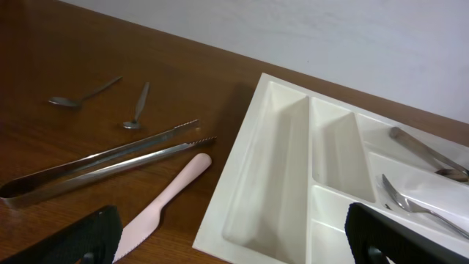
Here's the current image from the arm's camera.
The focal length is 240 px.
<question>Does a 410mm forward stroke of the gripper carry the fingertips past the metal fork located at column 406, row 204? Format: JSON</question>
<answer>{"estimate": true}</answer>
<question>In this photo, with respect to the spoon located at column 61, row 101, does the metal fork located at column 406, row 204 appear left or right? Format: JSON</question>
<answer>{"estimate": "right"}</answer>
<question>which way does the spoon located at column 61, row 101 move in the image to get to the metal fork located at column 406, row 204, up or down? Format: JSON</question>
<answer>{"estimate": "down"}</answer>
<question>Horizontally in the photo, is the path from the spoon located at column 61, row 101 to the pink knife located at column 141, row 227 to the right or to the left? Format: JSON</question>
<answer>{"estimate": "right"}</answer>
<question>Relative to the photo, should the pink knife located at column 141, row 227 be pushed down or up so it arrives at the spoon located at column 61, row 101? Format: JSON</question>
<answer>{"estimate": "up"}</answer>
